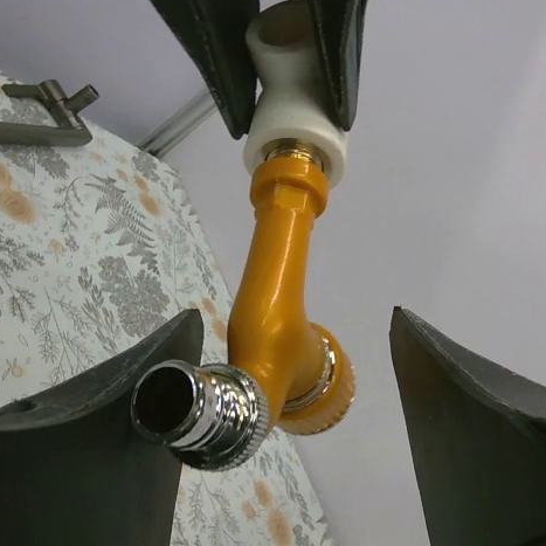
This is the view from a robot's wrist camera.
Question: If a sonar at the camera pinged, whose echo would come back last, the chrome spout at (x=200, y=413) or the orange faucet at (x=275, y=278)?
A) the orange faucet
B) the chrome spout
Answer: A

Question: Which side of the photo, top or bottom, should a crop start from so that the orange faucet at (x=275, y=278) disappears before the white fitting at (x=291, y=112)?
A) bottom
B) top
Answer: A

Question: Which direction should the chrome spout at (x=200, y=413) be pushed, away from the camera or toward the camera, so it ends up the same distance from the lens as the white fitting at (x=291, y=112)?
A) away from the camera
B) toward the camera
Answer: A

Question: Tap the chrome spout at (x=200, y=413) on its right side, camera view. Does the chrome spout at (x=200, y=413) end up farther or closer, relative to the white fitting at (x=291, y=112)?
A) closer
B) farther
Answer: B

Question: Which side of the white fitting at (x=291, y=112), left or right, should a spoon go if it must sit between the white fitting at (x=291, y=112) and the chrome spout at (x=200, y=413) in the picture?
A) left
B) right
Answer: A

